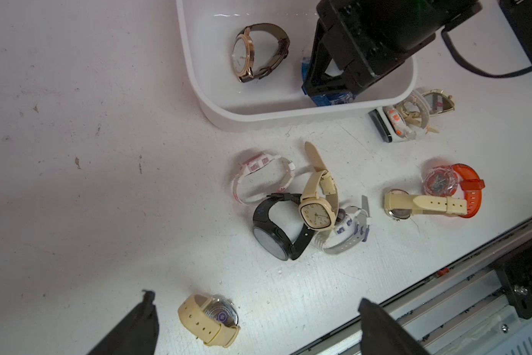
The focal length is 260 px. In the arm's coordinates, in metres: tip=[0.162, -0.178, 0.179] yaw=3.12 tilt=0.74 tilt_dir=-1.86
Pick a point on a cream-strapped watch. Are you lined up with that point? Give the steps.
Cream-strapped watch: pixel (206, 328)
Where the gripper would land, going straight down: (215, 268)
Offset right in the picture: about -0.011 m
Offset up in the picture: about -0.031 m
Picture right, in the arm's axes = (cos(yaw), sin(yaw)) = (cos(3.12), sin(3.12)) = (-1.000, 0.022)
Picture up, in the arm's axes = (-sin(yaw), cos(yaw)) = (-0.022, -1.000)
Move = offset right * picture right + offset up * picture up = -0.011 * (-1.000, 0.022) + (-0.031) * (-0.022, -1.000) = (0.012, 0.031) m
Target = tip + move = (0.162, -0.178) + (0.012, 0.031) = (0.174, -0.147) m
Distance to move = sqrt(0.012^2 + 0.031^2) = 0.033 m
Lined up (within 0.02 m)? 0.033 >= 0.02, so no
